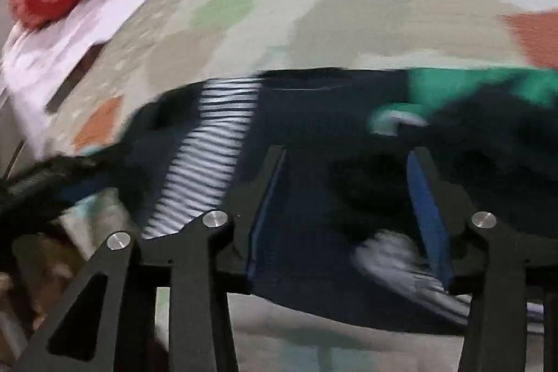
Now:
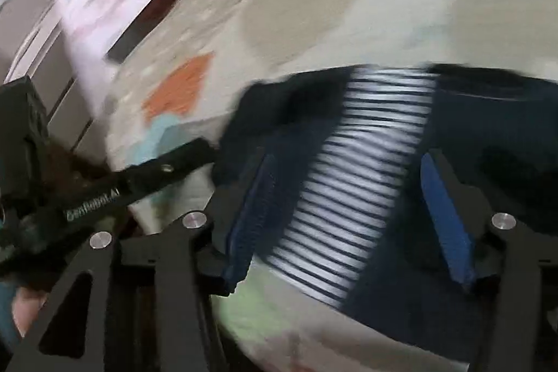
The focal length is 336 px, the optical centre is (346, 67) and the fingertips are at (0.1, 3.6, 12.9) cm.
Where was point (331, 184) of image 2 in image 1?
[187, 167]
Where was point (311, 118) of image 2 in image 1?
[177, 122]
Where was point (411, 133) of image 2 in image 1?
[243, 123]
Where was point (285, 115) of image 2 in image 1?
[158, 122]
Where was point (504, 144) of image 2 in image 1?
[325, 122]
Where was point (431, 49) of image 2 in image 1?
[275, 64]
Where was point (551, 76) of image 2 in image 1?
[373, 66]
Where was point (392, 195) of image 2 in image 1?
[230, 172]
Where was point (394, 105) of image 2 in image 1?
[232, 105]
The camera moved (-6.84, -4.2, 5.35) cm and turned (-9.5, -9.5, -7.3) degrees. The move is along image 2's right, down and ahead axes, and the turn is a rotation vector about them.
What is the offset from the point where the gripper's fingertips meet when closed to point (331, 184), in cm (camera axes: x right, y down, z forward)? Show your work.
Same point in image 1: (187, 167)
Lens distortion: large, but it mostly cancels out here
Without the rotation = (187, 167) rotated by (9.5, 9.5, 7.3) degrees = (247, 89)
Disparity in y = 89 - 184 = -95 px
Pixels from centre = 89 - 67 = 22 px
Depth = (focal length × move down - pixels from centre × move ahead) / disparity = (336 × (-4.2) - 22 × 5.35) / (-95) = (-1411.2 - 117.7) / (-95) = -1528.9 / (-95) = 16.1 cm
Right of the camera ≈ -0.7 cm
Down from the camera ≈ 5.9 cm
From the fingertips = (right, down, depth) - fingertips = (-0.7, 5.9, 16.1) - (0.1, 3.6, 12.9) = (-0.8, 2.3, 3.2) cm
Is that point where the fingertips would close? no
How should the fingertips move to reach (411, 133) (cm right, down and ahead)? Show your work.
Same point in image 1: (243, 123)
Lens distortion: small
Without the rotation = (243, 123) rotated by (9.5, 9.5, 7.3) degrees = (300, 56)
Disparity in x = 300 - 411 = -111 px
Pixels from centre = 300 - 346 = -46 px
Depth = (focal length × move right - pixels from centre × move ahead) / disparity = (336 × (-6.84) - (-46) × 5.35) / (-111) = (-2298.24 - (-246.1)) / (-111) = -2052.14 / (-111) = 18.5 cm
Right of the camera = (x - centre x) × depth / focal length = (411 - 346) × 18.5 / 336 = 3.6 cm
Down from the camera = (y - centre y) × depth / focal length = (133 - 67) × 18.5 / 336 = 3.6 cm
From the fingertips = (right, down, depth) - fingertips = (3.6, 3.6, 18.5) - (0.1, 3.6, 12.9) = (3.5, 0.0, 5.6) cm
Is that point where the fingertips would close? no
